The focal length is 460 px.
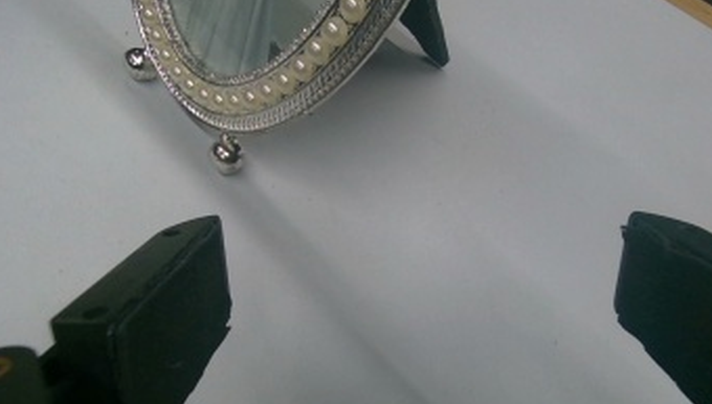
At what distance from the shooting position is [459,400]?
0.134 meters

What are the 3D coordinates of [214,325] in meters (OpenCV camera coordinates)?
(-0.026, 0.023, 0.087)

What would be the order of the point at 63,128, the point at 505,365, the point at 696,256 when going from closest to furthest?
the point at 696,256, the point at 505,365, the point at 63,128

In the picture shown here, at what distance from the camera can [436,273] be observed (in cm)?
15.7

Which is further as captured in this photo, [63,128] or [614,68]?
[614,68]

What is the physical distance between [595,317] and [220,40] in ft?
0.531

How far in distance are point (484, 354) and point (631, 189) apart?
0.379 feet

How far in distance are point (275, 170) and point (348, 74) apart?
0.190 feet

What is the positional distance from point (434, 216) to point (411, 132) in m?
0.042

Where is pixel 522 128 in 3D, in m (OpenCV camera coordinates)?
(0.078, -0.034, 0.209)

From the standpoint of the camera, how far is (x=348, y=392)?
0.130 m

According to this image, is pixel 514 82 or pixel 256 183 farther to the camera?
pixel 514 82

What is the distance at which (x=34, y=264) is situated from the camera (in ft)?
0.442

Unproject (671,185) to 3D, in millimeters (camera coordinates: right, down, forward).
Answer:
(150, -8, 207)

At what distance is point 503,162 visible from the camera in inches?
7.64

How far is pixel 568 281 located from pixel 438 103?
0.313 ft

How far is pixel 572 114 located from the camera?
0.731 feet

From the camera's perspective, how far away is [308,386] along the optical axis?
129 millimetres

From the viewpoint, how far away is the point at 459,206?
17.6 centimetres

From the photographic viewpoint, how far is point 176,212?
6.00 inches

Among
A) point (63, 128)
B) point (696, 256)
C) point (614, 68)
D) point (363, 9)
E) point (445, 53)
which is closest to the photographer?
point (696, 256)

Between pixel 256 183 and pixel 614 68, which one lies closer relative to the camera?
pixel 256 183
